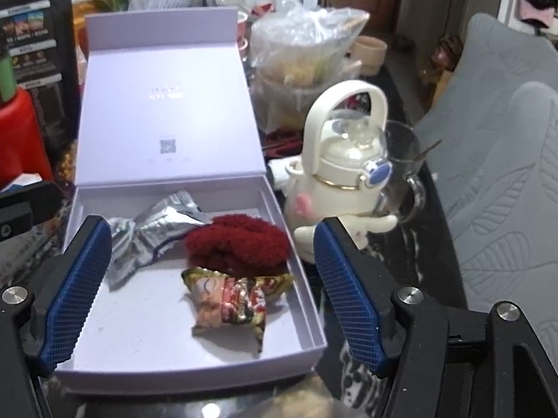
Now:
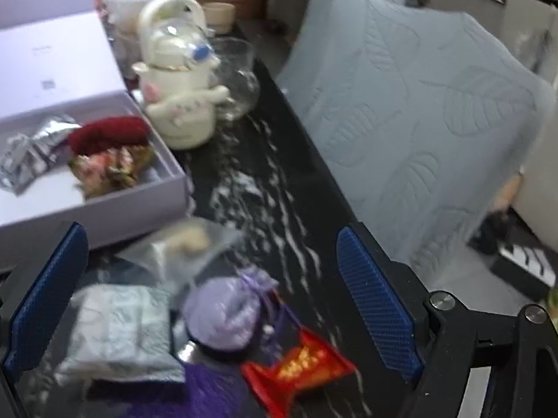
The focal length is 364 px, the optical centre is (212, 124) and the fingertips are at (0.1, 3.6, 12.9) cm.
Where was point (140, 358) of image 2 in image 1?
out of view
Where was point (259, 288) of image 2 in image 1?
out of view
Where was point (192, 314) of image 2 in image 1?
out of view
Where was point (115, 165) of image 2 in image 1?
[243, 309]
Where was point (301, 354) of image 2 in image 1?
out of view
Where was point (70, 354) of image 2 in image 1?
out of view
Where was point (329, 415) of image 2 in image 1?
out of view
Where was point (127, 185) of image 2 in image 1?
[253, 337]
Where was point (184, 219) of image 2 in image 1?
[308, 378]
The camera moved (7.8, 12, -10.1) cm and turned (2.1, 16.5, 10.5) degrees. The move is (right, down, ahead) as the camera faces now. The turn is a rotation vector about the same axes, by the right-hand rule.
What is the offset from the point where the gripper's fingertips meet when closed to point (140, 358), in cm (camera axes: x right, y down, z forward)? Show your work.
In image 1: out of view, so can't triangulate
Estimated depth: about 19.6 cm
Right of the camera: about -4.7 cm
Down from the camera: about 15.1 cm
From the fingertips = (right, down, depth) - fingertips = (-4.7, 15.1, 19.6) - (0.1, 3.6, 12.9) = (-4.8, 11.5, 6.7) cm
Between the fingers? no
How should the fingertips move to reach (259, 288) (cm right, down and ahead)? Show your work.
In image 1: out of view, so can't triangulate
Estimated depth: about 26.4 cm
Right of the camera: about 3.7 cm
Down from the camera: about 12.9 cm
From the fingertips = (right, down, depth) - fingertips = (3.7, 12.9, 26.4) - (0.1, 3.6, 12.9) = (3.6, 9.3, 13.5) cm
Between the fingers? no
